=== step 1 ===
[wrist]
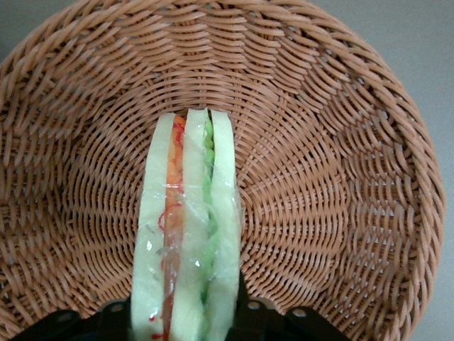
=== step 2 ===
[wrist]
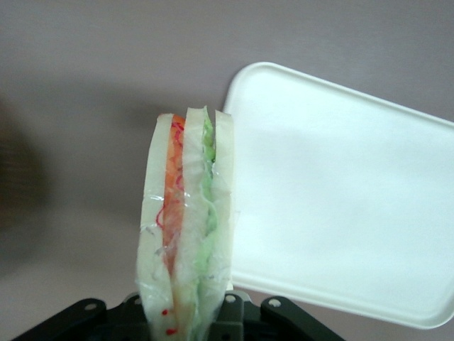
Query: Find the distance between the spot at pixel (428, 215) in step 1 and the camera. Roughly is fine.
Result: 0.16 metres.
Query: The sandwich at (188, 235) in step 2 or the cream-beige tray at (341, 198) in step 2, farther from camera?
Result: The cream-beige tray.
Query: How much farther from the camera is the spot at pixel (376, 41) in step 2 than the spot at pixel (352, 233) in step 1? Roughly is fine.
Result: 0.07 metres.
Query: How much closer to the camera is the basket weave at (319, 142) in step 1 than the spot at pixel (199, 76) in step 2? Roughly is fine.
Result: 0.09 metres.
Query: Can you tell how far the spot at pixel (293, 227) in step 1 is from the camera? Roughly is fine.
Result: 0.20 metres.
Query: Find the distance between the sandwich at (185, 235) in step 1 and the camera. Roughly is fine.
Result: 0.13 metres.
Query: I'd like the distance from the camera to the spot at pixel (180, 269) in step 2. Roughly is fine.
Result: 0.10 metres.
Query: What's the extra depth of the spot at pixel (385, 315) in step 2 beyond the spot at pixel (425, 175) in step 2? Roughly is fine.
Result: 0.06 metres.
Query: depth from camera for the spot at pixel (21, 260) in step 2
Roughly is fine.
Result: 0.35 metres.
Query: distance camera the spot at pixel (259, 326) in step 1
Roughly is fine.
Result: 0.10 metres.
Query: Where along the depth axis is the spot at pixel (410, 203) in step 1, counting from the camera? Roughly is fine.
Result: 0.16 metres.
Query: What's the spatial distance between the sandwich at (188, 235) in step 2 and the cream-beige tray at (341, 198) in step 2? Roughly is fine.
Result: 0.27 metres.
